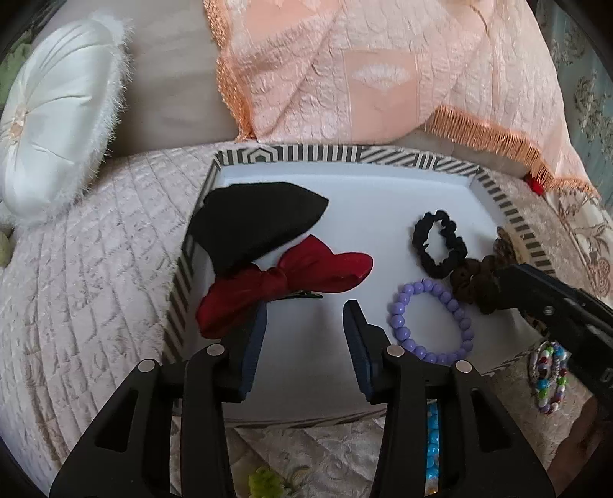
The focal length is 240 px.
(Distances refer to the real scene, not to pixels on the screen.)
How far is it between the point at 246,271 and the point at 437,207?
187 millimetres

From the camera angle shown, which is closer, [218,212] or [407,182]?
[218,212]

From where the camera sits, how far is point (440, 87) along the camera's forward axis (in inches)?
8.01

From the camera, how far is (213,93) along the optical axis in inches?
10.09

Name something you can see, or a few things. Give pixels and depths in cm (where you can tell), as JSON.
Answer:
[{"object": "striped-rim tray", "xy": [345, 153], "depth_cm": 20.6}, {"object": "black scrunchie", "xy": [439, 245], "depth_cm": 17.4}, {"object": "white cushion", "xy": [57, 114]}, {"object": "black bow", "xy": [256, 222], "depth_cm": 13.5}, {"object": "red bow", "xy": [283, 279], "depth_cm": 12.9}, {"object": "purple bead bracelet", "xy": [397, 308]}]

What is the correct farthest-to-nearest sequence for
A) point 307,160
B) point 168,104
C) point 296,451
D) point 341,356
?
point 168,104, point 307,160, point 341,356, point 296,451

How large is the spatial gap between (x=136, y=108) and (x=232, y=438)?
41.8 cm

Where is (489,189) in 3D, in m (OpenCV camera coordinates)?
(0.215, -0.072, 0.205)

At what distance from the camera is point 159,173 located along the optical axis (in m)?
0.240

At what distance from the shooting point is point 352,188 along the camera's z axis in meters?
0.211

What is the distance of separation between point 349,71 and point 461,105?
0.514 feet

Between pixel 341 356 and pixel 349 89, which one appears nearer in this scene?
pixel 341 356

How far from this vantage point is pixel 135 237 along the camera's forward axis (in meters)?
0.175

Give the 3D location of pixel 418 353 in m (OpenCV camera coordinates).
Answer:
(0.067, 0.059, 0.117)

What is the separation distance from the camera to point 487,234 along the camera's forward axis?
0.187m

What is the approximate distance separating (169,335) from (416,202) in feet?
0.730

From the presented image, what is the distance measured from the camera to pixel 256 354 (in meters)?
0.090

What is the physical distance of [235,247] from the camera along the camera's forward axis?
0.419 ft
